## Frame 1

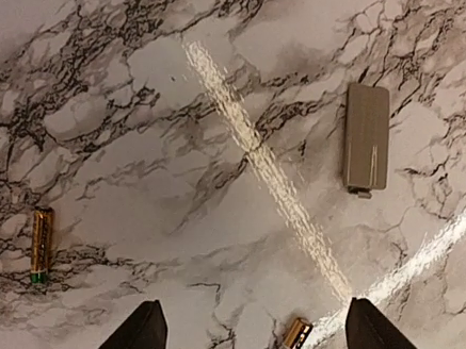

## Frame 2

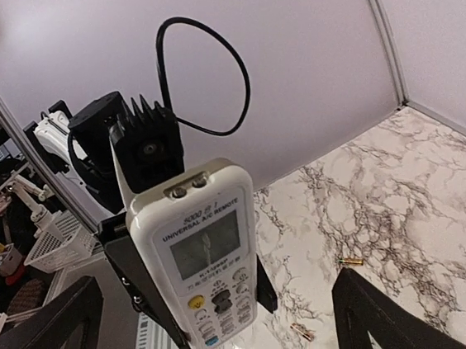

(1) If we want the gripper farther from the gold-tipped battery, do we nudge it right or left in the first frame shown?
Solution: Right.
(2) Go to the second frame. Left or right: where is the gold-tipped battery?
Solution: Right.
